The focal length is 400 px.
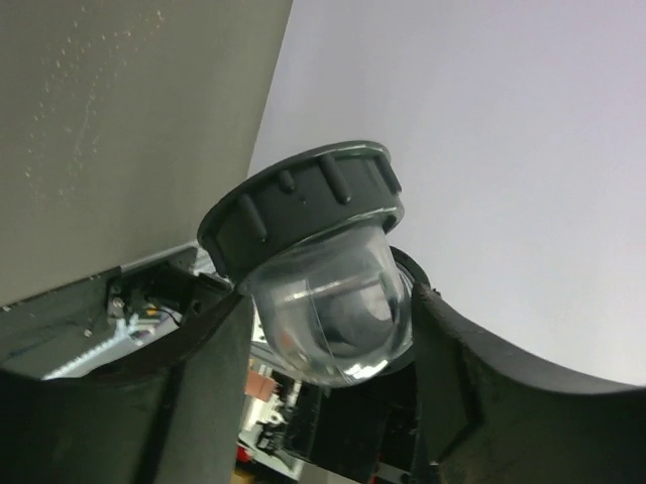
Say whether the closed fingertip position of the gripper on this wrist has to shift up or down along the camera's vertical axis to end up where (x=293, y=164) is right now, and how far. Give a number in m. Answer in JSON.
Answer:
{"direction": "up", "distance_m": 0.043}

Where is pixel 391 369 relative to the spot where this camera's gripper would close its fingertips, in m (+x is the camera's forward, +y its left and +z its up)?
(0.120, -0.042, -0.068)

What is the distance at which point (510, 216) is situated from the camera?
73.0 centimetres

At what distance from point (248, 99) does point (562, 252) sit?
63.2 centimetres

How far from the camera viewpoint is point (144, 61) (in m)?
0.435

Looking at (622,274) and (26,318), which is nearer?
(26,318)

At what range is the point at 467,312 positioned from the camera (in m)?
0.785

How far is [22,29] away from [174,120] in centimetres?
21.6

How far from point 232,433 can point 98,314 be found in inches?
19.44

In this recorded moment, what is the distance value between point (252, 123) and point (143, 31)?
0.325 metres

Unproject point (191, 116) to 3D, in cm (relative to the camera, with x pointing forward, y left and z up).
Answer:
(55.2, 19.2, 17.7)

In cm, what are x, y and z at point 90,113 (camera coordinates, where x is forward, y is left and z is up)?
(39.5, 24.1, 13.1)

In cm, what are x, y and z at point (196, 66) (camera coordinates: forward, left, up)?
(52.1, 17.5, 23.5)

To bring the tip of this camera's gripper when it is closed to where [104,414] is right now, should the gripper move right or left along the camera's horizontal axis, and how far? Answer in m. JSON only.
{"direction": "left", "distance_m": 0.029}

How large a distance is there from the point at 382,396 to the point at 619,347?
69.7 centimetres

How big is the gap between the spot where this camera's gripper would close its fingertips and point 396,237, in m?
0.656

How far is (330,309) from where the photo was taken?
0.123 meters

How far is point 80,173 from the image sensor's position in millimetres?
411

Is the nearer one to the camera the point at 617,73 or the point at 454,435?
the point at 454,435

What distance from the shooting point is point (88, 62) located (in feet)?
1.219

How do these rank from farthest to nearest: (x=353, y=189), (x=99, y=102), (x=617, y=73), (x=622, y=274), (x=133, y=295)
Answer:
(x=622, y=274)
(x=617, y=73)
(x=133, y=295)
(x=99, y=102)
(x=353, y=189)

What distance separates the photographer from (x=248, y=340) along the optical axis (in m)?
0.125

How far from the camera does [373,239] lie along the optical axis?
13.3 centimetres

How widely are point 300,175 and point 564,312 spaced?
0.784 m

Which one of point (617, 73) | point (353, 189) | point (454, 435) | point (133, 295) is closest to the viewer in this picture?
point (454, 435)

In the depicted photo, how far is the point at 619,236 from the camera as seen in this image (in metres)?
0.694
